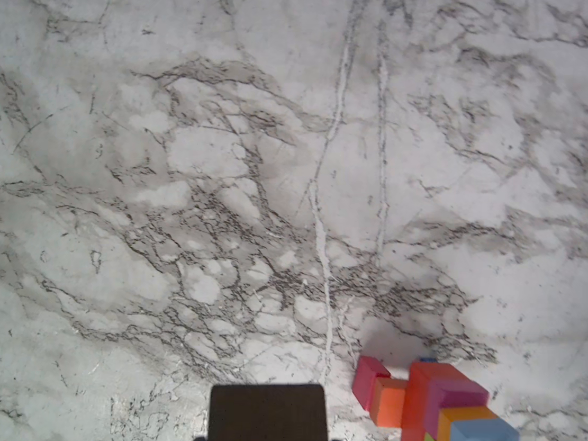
So how far away from us is the crimson cube at (364, 387) in this picture?
a) 27.0 cm b) 58.7 cm
a
Estimate the distance that separates the spot at (36, 345) and the crimson cube at (364, 387).
a) 5.8 cm b) 25.5 cm c) 12.1 cm
b
distance from the spot at (290, 21) to the spot at (351, 287)?
a) 5.7 cm b) 10.4 cm c) 19.1 cm
c
How far is the spot at (351, 287) from where the picture was taken?
a) 28.8 cm b) 15.5 cm
a
what's the real distance the spot at (360, 204) to the spot at (146, 280)
a) 29.4 cm b) 17.5 cm
b
What distance is the spot at (368, 100) from the camera at?
a) 48.5 cm b) 28.3 cm c) 16.5 cm
b
